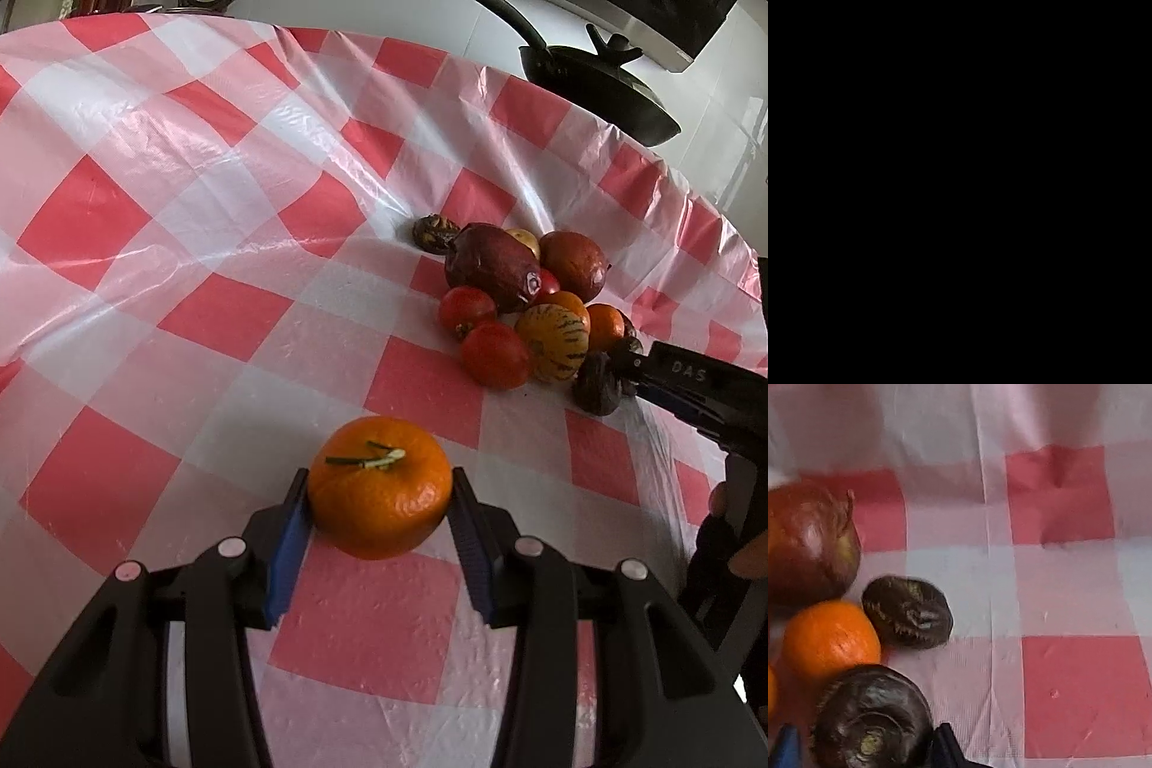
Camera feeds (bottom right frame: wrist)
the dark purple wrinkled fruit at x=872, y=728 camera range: 10.2 cm
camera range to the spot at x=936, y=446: 16.8 cm
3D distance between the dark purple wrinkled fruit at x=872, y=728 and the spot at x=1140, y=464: 17.4 cm
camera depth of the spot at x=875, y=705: 10.4 cm
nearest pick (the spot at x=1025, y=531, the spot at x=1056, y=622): The spot at x=1056, y=622
